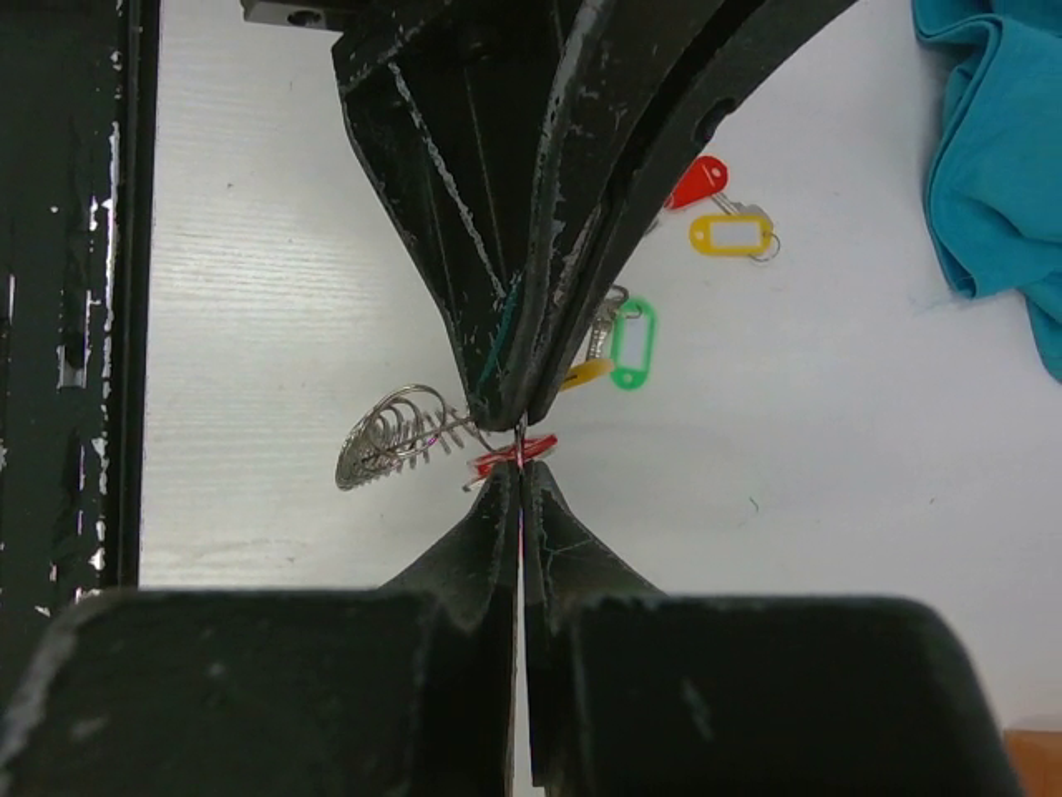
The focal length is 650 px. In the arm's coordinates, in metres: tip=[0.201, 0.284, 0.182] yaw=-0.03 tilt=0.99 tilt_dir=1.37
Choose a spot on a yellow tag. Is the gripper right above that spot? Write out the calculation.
Yellow tag: at (727, 236)
Spot straight below the gripper: (437, 461)
Offset right in the image ≈ 0.158 m
Offset up in the image ≈ 0.124 m
Image right, in the arm's axes = (cos(yaw), sin(yaw)) = (cos(-0.03), sin(-0.03)) = (1.000, -0.030)
Image up, in the arm's axes = (-sin(yaw), cos(yaw)) = (0.030, 1.000)
Move = offset right · image right + offset up · image up = 0.158 · (1.000, -0.030) + 0.124 · (0.030, 1.000) = (0.162, 0.119) m
Target = tip + move = (0.201, 0.284) + (0.162, 0.119) = (0.363, 0.403) m
Distance to move = √(0.162² + 0.119²) = 0.201 m
Lined up (within 0.02 m)? 0.201 ≥ 0.02, so no
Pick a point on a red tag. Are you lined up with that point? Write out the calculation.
Red tag: at (706, 178)
Spot straight below the gripper: (437, 461)
Offset right in the image ≈ 0.145 m
Offset up in the image ≈ 0.155 m
Image right, in the arm's axes = (cos(yaw), sin(yaw)) = (cos(-0.03), sin(-0.03)) = (1.000, -0.030)
Image up, in the arm's axes = (-sin(yaw), cos(yaw)) = (0.030, 1.000)
Move = offset right · image right + offset up · image up = 0.145 · (1.000, -0.030) + 0.155 · (0.030, 1.000) = (0.150, 0.151) m
Target = tip + move = (0.201, 0.284) + (0.150, 0.151) = (0.351, 0.435) m
Distance to move = √(0.150² + 0.151²) = 0.213 m
Lined up (within 0.02 m)? 0.213 ≥ 0.02, so no
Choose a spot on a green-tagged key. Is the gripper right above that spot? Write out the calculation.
Green-tagged key: at (636, 324)
Spot straight below the gripper: (437, 461)
Offset right in the image ≈ 0.104 m
Offset up in the image ≈ 0.072 m
Image right, in the arm's axes = (cos(yaw), sin(yaw)) = (cos(-0.03), sin(-0.03)) = (1.000, -0.030)
Image up, in the arm's axes = (-sin(yaw), cos(yaw)) = (0.030, 1.000)
Move = offset right · image right + offset up · image up = 0.104 · (1.000, -0.030) + 0.072 · (0.030, 1.000) = (0.106, 0.069) m
Target = tip + move = (0.201, 0.284) + (0.106, 0.069) = (0.307, 0.353) m
Distance to move = √(0.106² + 0.069²) = 0.126 m
Lined up (within 0.02 m)? 0.126 ≥ 0.02, so no
